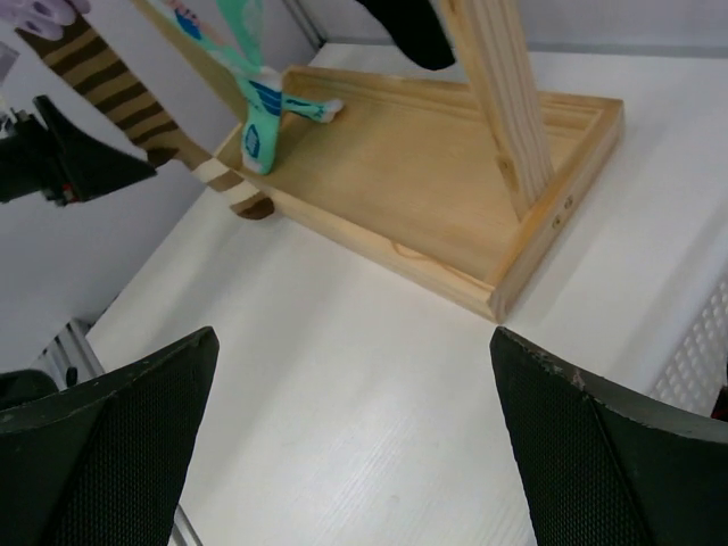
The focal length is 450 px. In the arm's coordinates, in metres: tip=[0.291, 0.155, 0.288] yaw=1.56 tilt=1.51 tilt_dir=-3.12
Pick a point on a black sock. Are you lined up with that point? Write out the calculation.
Black sock: at (411, 22)
Spot straight below the gripper: (511, 487)
Offset right in the picture ≈ 0.010 m, after correcting for the viewing angle (in raw pixels, the point is left of the landing spot)
Offset up in the picture ≈ 0.424 m
Picture right, in the arm's axes = (cos(yaw), sin(yaw)) = (cos(1.56), sin(1.56)) = (0.011, 1.000)
Picture up, in the arm's axes = (-sin(yaw), cos(yaw)) = (-1.000, 0.011)
Move = offset right × picture right + offset up × picture up = 0.010 × (0.011, 1.000) + 0.424 × (-1.000, 0.011) = (-0.424, 0.015) m
Goal = tip + move = (0.291, 0.155) + (-0.424, 0.015) = (-0.133, 0.170) m
Length of the move = √((-0.424)² + 0.015²) = 0.424 m
Lined up (within 0.02 m)? 0.424 ≥ 0.02, so no
